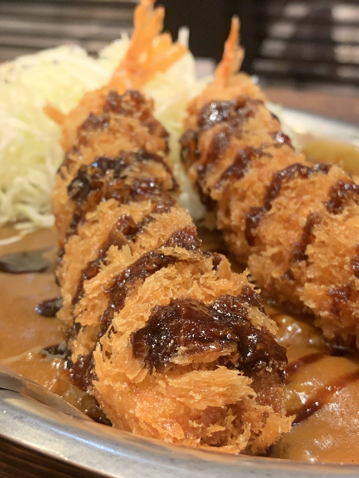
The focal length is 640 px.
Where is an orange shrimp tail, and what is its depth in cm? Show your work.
Position in the image: (230, 55)
Opposite edges: (222, 86), (239, 18)
Span in pixels = √((239 − 222)² + (86 − 18)²) = 70 px
Actual span ≈ 2.4 cm
Distance = focal length × actual span ÷ span in pixels = 640 × 2.4 ÷ 70 = 21.9 cm
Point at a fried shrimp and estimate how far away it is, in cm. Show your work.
Position in the image: (156, 294)
Opposite edges: (86, 120), (230, 451)
Span in pixels = √((230 − 86)² + (451 − 120)²) = 361 px
Actual span ≈ 7.4 cm
Distance = focal length × actual span ÷ span in pixels = 640 × 7.4 ÷ 361 = 13.1 cm
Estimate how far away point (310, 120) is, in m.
0.279
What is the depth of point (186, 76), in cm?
26.1
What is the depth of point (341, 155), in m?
0.249
